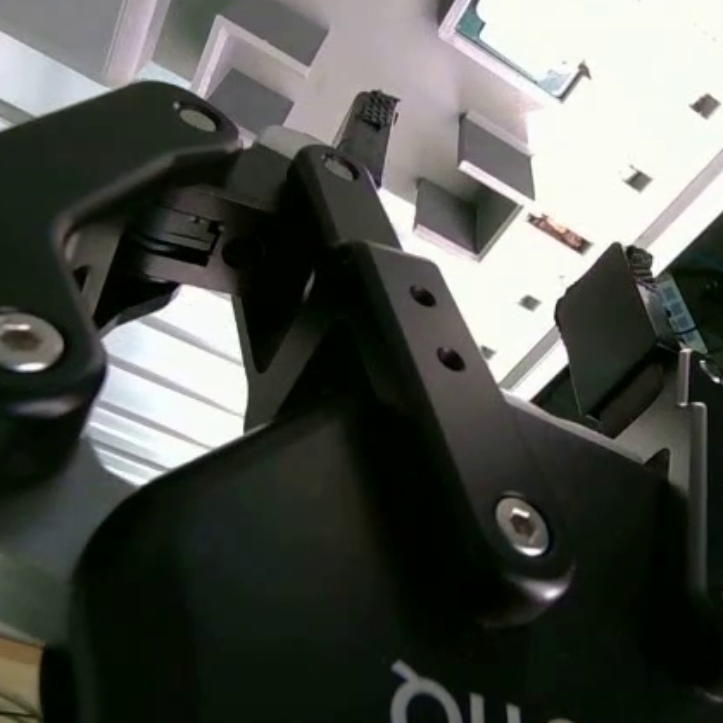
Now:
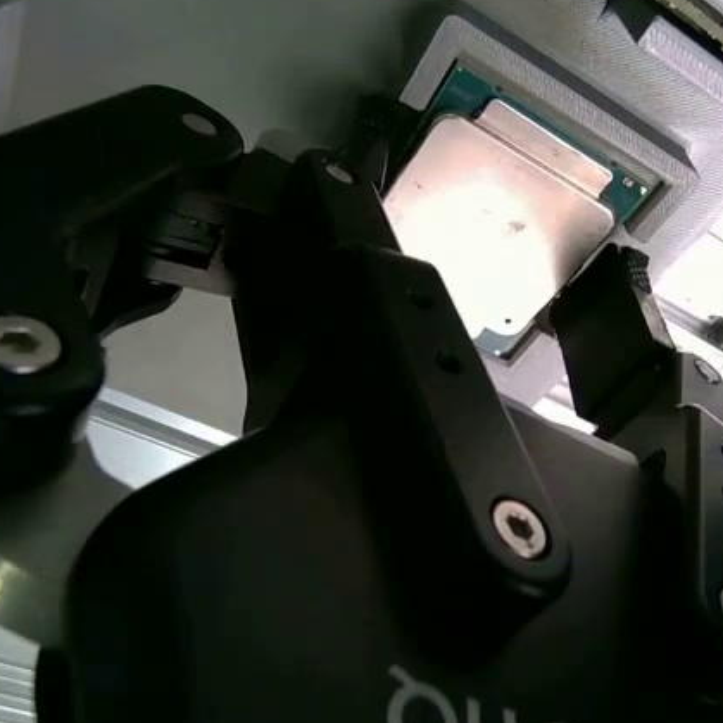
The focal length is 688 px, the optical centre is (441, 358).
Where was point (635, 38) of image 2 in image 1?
out of view
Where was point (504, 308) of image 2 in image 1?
[564, 50]
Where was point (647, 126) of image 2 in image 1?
out of view
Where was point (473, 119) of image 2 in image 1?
out of view
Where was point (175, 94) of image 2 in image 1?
on the gripper
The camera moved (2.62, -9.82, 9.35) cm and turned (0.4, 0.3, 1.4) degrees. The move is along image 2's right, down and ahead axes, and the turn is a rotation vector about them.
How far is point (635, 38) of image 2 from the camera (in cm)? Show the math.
Match in image 1: out of view, so can't triangulate
Depth ~ 10.6 cm
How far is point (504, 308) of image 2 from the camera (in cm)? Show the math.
Match in image 1: (564, 50)
Lens distortion: small
Without the rotation = (564, 50) rotated by (-0.4, -0.3, -1.4) degrees = (552, 53)
Disparity in y = 53 - 308 = -255 px
Pixels from centre = 53 - 358 = -305 px
Depth = (focal length * move down - pixels from centre * move ahead) / disparity = (688 * (-9.82) - (-305) * 9.35) / (-255) = (-6756.16 - (-2851.75)) / (-255) = -3904.41 / (-255) = 15.3 cm
